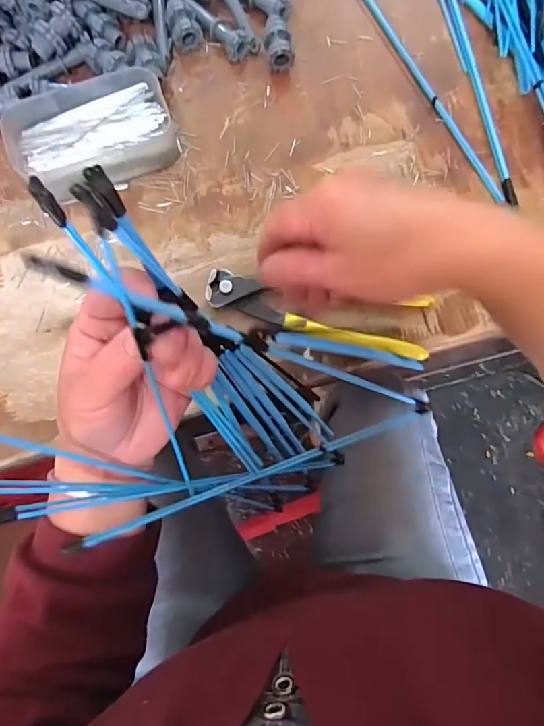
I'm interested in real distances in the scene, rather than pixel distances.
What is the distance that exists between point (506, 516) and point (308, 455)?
0.96 meters

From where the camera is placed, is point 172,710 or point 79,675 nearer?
point 172,710

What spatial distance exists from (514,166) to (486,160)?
0.02 metres

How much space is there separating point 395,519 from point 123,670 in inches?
10.80

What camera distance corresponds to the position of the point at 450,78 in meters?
0.38

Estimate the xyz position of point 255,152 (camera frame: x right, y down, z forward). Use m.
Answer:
(-0.013, -0.169, 0.362)

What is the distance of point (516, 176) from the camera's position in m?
0.36

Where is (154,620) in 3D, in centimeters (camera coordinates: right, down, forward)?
(-10.9, 23.8, 41.4)

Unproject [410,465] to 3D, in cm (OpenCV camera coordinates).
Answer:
(14.0, 10.4, 45.5)

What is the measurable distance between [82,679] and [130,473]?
130 mm

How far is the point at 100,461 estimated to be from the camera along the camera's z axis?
0.26 m

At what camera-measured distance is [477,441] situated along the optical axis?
111.0cm

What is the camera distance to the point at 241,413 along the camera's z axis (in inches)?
12.74

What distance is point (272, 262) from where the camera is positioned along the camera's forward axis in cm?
24.7

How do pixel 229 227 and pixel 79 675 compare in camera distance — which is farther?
pixel 229 227

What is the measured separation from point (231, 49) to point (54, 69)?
144 mm

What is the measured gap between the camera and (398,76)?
0.38 meters

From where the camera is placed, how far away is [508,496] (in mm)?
1085

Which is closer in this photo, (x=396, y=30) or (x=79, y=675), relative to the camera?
(x=79, y=675)

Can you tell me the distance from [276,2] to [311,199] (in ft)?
0.85

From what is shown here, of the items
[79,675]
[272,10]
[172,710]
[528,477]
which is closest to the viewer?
[172,710]

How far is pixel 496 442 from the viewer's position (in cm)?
110.5

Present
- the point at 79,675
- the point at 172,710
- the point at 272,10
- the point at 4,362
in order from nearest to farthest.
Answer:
the point at 172,710, the point at 79,675, the point at 4,362, the point at 272,10
